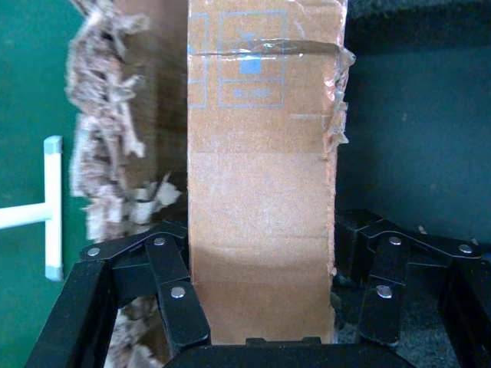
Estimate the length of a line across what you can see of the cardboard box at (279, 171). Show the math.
Real span ≈ 5.3 cm
Opposite edges: (188, 171), (334, 171)
Span in the image = 334 − 188 = 146 px
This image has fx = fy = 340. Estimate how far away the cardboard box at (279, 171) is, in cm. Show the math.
Distance = focal length × real span ÷ span in the image = 340 × 5.3 ÷ 146 = 12.3 cm
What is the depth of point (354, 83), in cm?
27.9
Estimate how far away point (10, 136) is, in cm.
40.1
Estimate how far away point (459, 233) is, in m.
0.273
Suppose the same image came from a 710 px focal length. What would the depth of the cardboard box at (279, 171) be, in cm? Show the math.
Distance = focal length × real span ÷ span in the image = 710 × 5.3 ÷ 146 = 25.8 cm
